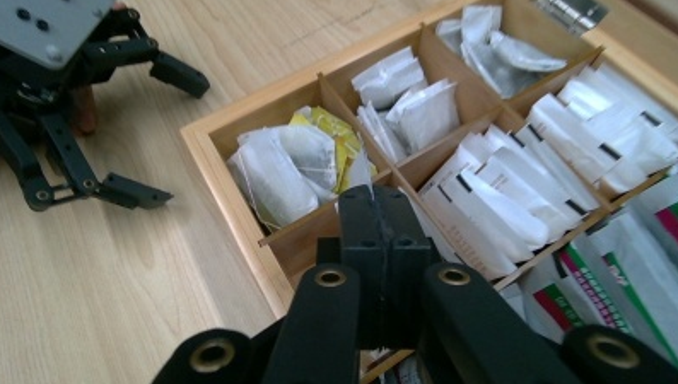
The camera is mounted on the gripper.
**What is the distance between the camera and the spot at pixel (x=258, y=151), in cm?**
around 18.5 cm

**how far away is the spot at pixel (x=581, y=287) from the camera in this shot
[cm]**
around 15.4 cm

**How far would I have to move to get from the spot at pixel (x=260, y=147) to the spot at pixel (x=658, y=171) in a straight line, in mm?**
around 187 mm

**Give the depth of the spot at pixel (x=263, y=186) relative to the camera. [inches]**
around 7.4 in

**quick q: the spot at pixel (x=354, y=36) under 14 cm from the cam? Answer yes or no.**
no

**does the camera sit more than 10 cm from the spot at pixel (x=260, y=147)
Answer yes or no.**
yes

